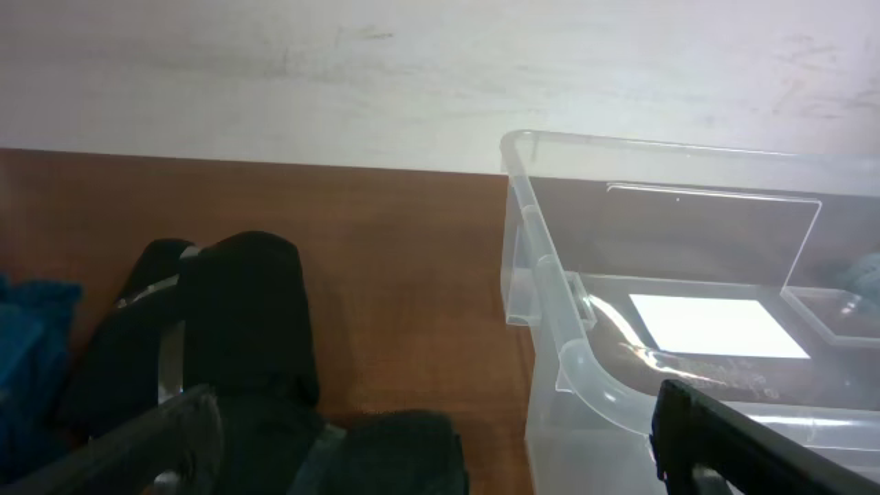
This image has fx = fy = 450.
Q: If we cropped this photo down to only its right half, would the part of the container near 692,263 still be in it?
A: Yes.
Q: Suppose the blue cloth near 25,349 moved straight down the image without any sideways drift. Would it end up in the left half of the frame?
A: Yes.
